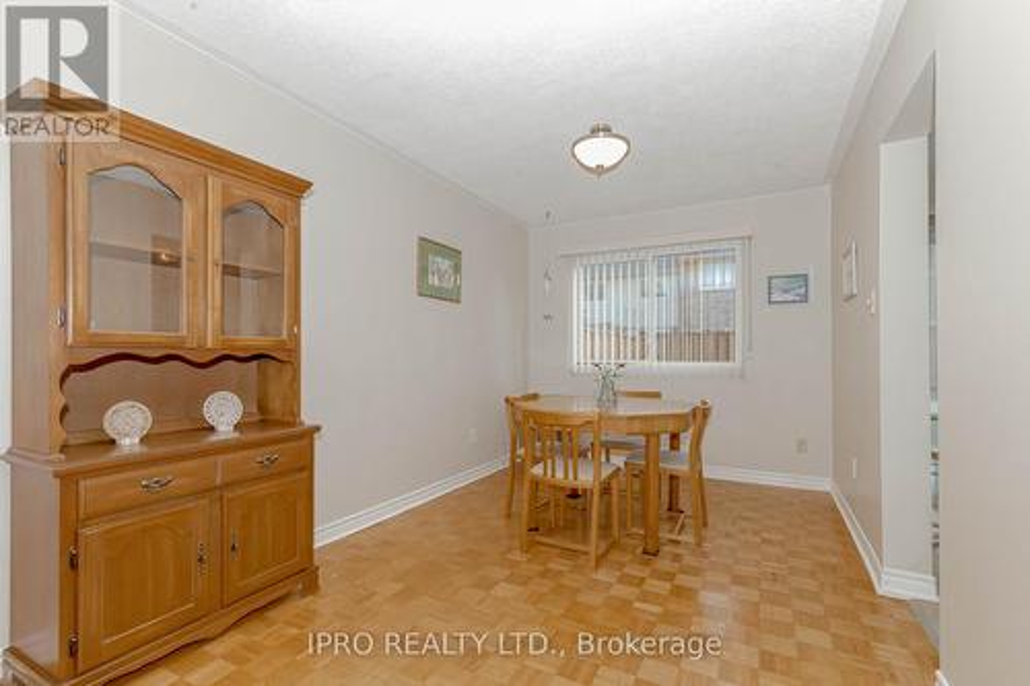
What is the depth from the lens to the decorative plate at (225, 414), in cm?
217.2
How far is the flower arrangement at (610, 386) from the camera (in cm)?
350.8
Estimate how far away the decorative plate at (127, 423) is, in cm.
186.2
